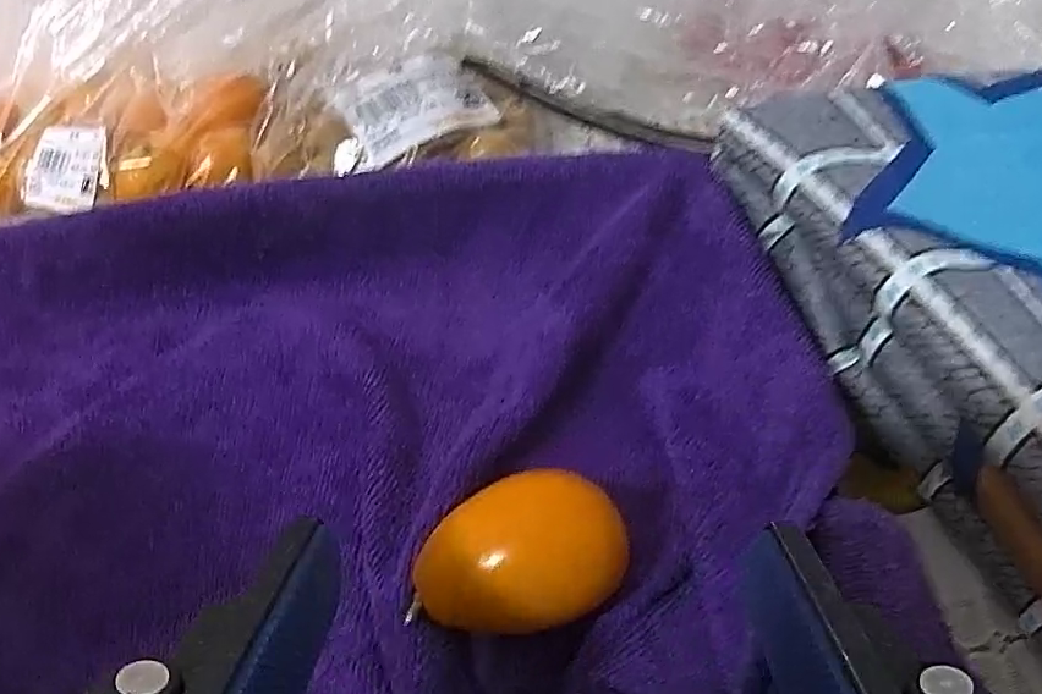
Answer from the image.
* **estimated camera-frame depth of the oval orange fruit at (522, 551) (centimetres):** 13.4
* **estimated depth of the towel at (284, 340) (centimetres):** 21.0
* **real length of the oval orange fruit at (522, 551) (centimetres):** 4.3
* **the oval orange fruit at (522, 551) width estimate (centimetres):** 3.0
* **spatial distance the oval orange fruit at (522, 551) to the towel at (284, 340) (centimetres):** 11.1
